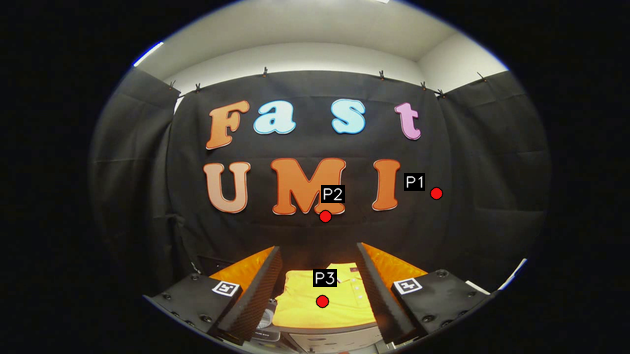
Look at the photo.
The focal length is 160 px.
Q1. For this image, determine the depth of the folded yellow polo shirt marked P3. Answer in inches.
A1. Seen from the camera, the folded yellow polo shirt marked P3 lies at a depth of 12.7 inches.

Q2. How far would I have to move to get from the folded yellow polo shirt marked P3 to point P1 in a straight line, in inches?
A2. The 3D distance between the folded yellow polo shirt marked P3 and point P1 comes to 38.0 inches.

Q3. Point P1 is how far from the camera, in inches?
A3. Along the camera's viewing axis, point P1 is 33.3 inches out.

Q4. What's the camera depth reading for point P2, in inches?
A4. The camera depth at point P2 is 31.9 inches.

